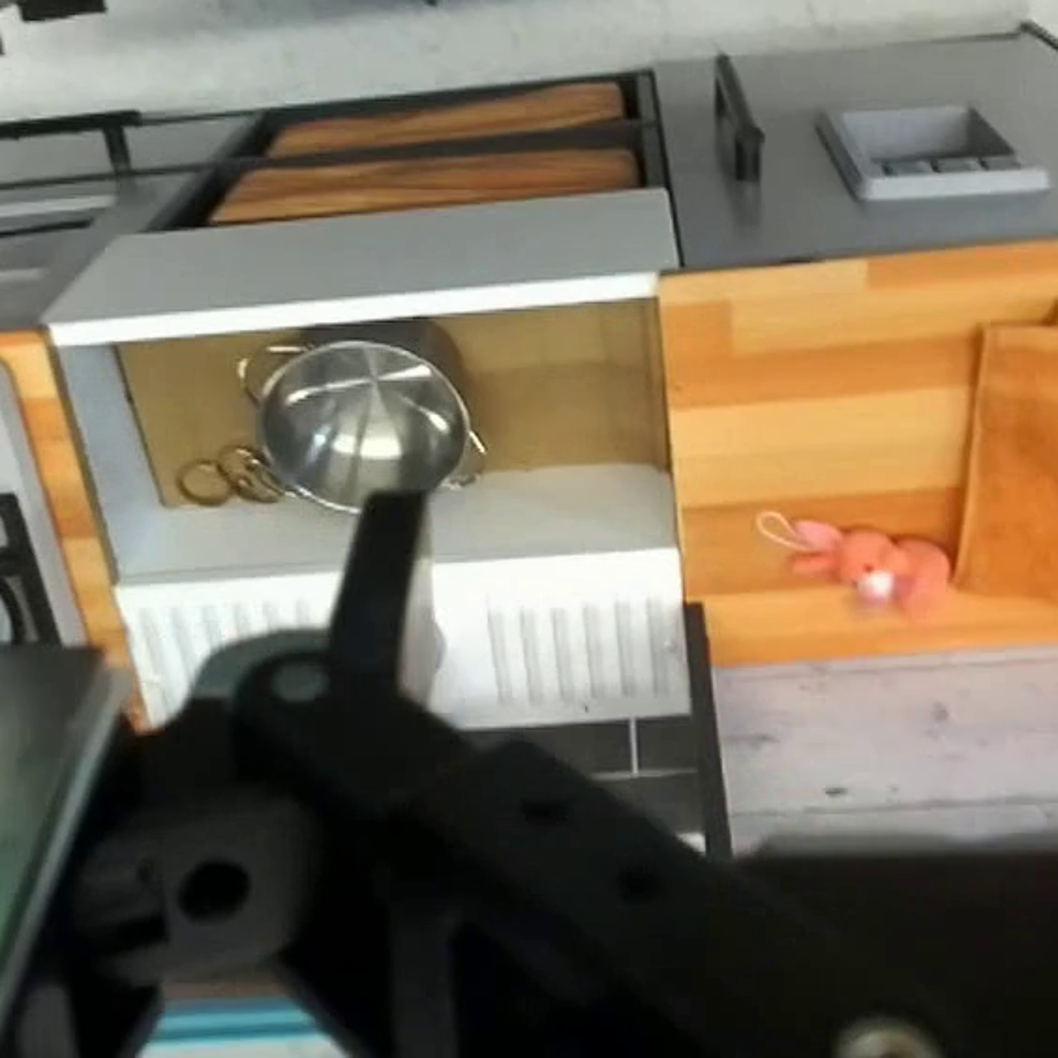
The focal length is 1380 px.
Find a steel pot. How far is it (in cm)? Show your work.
Position in the image: (364, 432)
Edges: (255, 440), (464, 386)
Apparent size = sqrt((464 - 255)^2 + (440 - 386)^2) = 216 px
True size ≈ 12.4 cm
Distance from the camera = focal length * true size / apparent size = 1380 * 12.4 / 216 = 79.2 cm
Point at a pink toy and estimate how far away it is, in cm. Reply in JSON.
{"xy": [897, 567], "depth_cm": 73.6}
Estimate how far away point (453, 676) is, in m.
0.813
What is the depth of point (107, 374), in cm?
79.0
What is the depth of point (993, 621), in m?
0.765
